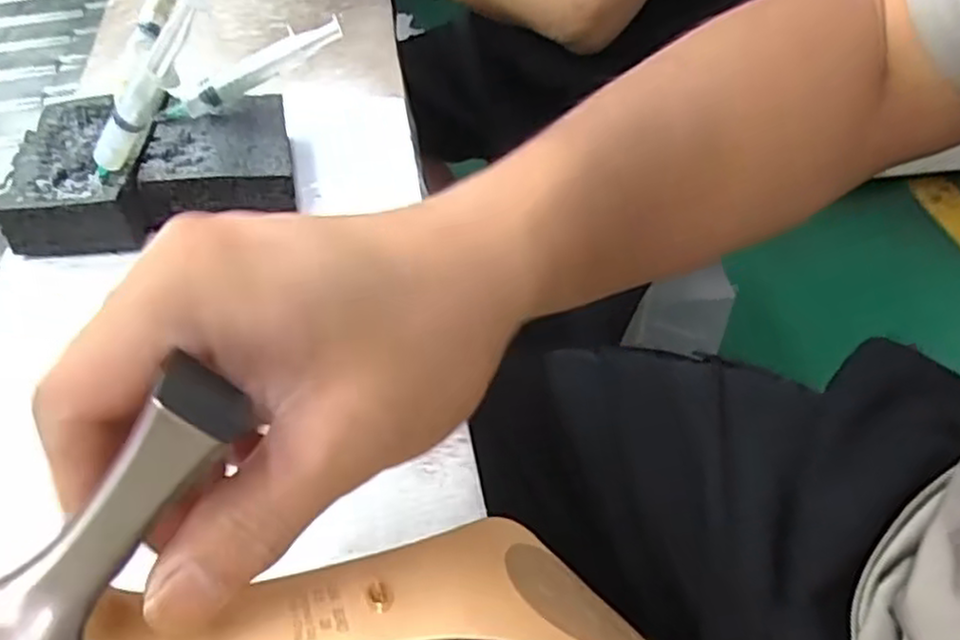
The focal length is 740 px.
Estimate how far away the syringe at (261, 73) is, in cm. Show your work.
Endpoints: (160, 117), (343, 31)
True span ≈ 12.5 cm
Apparent span = √((343 - 160)² + (117 - 31)²) = 202 px
Depth = focal length · true span / apparent span = 740 · 12.5 / 202 = 45.8 cm
